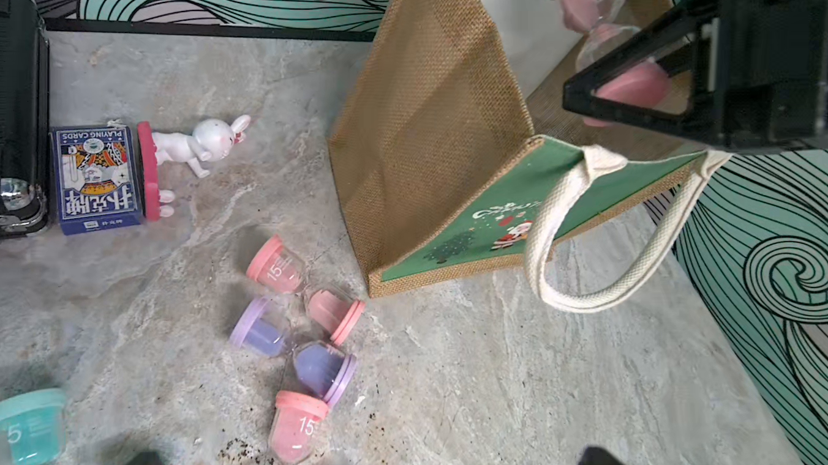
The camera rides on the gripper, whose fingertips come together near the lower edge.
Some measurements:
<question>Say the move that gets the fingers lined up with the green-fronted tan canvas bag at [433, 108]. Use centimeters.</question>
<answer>4.6 to the right, 2.7 up</answer>
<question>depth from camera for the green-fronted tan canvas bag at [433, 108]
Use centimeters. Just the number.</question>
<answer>29.5</answer>
